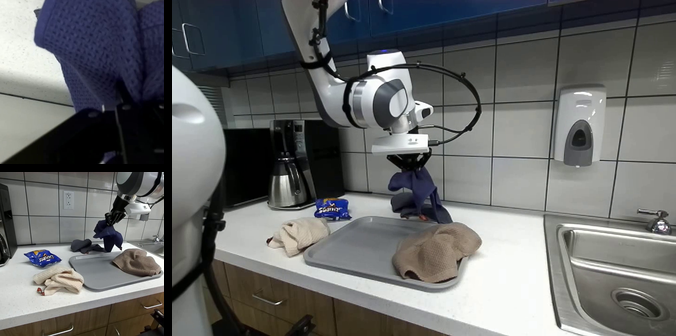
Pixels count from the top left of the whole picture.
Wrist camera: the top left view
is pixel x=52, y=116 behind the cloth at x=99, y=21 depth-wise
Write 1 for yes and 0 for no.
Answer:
1
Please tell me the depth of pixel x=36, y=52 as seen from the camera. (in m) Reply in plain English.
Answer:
Approximately 0.407 m.
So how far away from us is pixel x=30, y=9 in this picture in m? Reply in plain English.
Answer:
I'd say 0.337 m.
